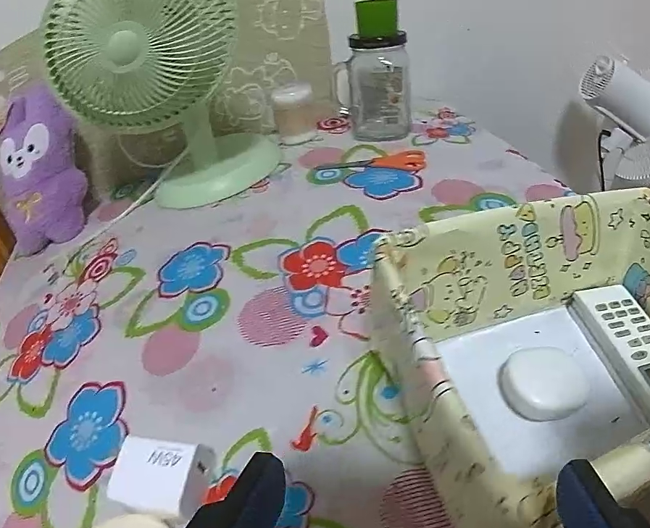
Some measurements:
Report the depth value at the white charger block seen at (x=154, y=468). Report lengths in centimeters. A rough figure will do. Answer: About 22 cm from the camera.
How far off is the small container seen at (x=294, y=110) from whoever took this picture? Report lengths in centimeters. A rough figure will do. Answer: About 58 cm from the camera.
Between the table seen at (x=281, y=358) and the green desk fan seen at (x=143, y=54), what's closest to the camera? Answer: It looks like the table is nearer.
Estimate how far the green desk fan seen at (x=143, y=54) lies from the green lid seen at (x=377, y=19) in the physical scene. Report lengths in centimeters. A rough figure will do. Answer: 27 cm
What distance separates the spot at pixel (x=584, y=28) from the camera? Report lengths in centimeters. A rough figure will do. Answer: 65 cm from the camera.
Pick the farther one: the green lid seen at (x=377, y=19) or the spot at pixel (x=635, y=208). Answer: Probably the green lid seen at (x=377, y=19).
